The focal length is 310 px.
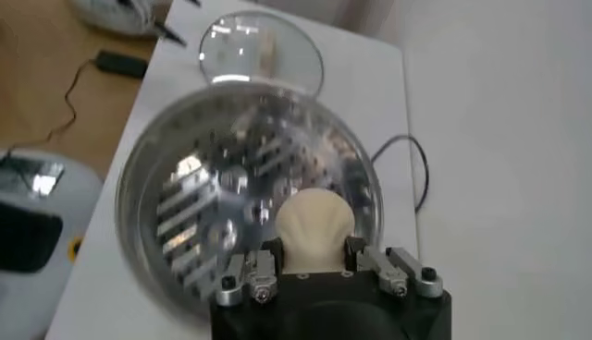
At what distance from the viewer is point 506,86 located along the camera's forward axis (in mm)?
491

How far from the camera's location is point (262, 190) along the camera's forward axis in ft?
1.362

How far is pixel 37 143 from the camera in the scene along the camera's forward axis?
46.29 inches

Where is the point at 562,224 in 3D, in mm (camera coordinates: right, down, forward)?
(330, 61, 377)

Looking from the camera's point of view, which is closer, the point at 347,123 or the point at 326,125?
the point at 326,125

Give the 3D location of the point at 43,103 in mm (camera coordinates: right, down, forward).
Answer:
(-1053, -301, 1245)

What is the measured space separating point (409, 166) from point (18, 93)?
60.24 inches

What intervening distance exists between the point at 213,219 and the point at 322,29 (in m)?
0.603

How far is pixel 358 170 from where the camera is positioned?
40.5cm

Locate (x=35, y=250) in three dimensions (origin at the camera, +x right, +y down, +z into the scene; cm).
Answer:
(-72.1, 20.5, 82.6)

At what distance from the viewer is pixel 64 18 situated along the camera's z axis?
1.424 metres

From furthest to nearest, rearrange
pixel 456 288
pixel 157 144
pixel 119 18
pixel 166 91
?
pixel 119 18
pixel 166 91
pixel 456 288
pixel 157 144

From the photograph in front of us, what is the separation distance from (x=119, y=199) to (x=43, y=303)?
78.6cm

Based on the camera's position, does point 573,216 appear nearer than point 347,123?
Yes

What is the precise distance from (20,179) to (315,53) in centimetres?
97.5

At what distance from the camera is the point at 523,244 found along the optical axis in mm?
420

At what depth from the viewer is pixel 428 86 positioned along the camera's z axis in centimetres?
69.5

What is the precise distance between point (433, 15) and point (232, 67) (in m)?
0.496

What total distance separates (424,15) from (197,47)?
1.840ft

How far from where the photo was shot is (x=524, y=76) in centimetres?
46.0

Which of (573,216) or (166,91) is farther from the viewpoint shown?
(166,91)

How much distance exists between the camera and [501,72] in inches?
19.84

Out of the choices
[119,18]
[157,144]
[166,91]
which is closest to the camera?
[157,144]
